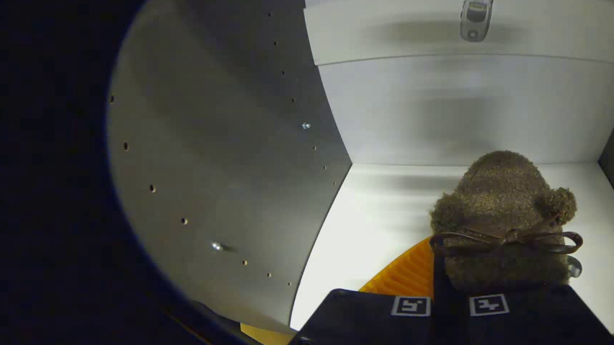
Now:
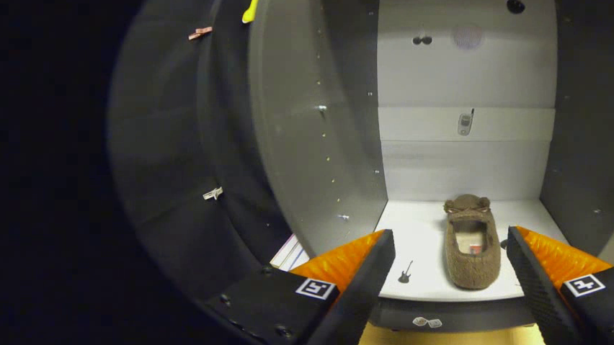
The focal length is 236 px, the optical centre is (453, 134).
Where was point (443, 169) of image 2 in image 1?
[438, 111]
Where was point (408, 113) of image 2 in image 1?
[359, 7]
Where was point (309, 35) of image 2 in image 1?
out of view
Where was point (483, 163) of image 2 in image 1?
[514, 98]
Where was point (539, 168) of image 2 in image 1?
[608, 112]
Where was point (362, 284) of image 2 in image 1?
on the gripper
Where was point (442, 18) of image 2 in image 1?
out of view
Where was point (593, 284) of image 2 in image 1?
on the gripper
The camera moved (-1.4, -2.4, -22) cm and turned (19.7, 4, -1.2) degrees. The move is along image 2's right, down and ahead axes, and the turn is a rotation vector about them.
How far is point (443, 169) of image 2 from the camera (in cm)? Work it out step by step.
Match in image 1: (438, 111)
Lens distortion: too large to triangulate
Estimated depth ≈ 45.4 cm
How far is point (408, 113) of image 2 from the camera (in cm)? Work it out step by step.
Match in image 1: (359, 7)
Lens distortion: too large to triangulate
Estimated depth ≈ 41.7 cm
